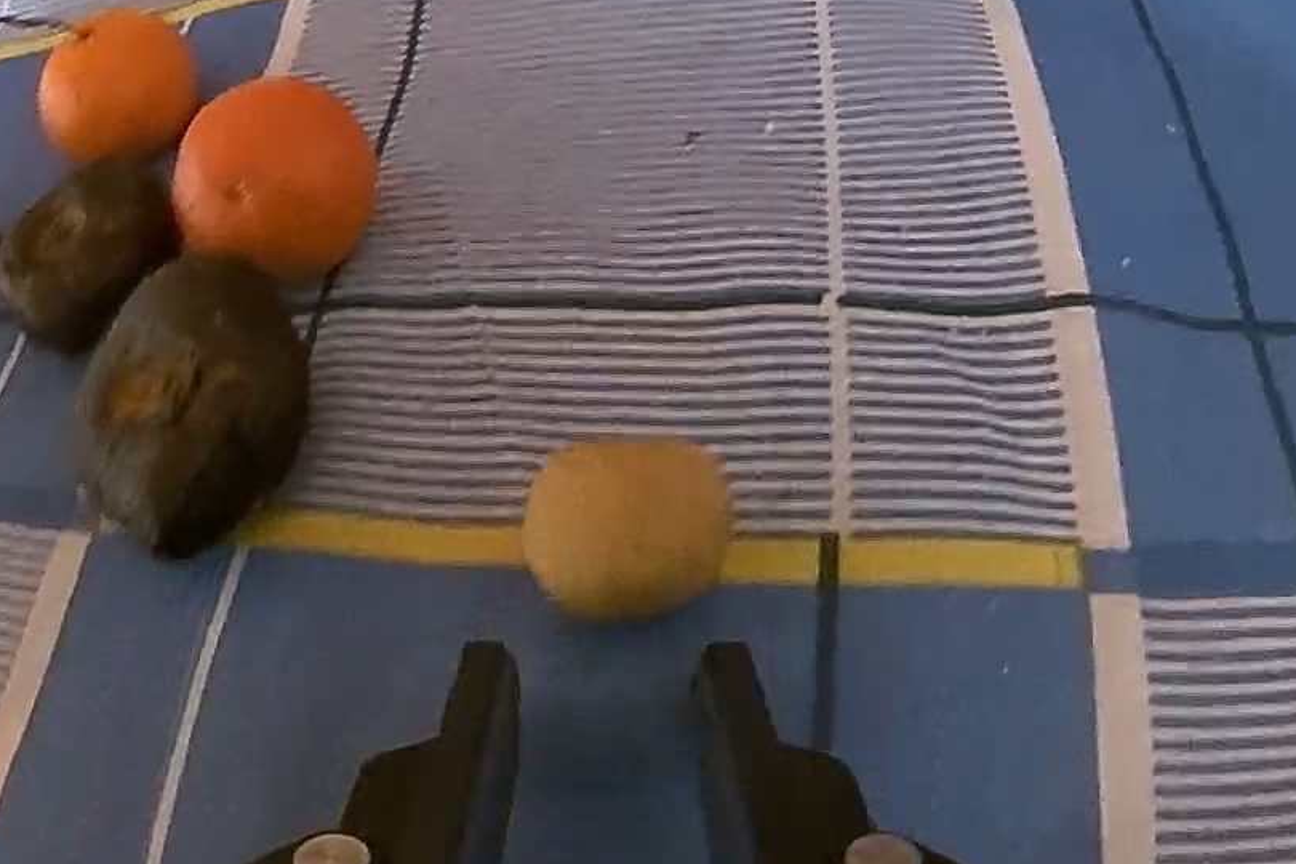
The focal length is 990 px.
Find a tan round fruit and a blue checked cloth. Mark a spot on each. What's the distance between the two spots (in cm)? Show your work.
Tan round fruit: pixel (628, 522), depth: about 12.3 cm
Blue checked cloth: pixel (1268, 292), depth: about 14.3 cm
Difference in the image plane: about 11.8 cm
Depth difference = 14.3 - 12.3 = 2.0 cm
Distance = sqrt(difference in the image plane^2 + depth difference^2) = sqrt(11.8^2 + 2.0^2) = 12.0 cm
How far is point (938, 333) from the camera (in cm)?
14.9
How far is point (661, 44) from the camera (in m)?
0.197
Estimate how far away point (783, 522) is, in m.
0.137
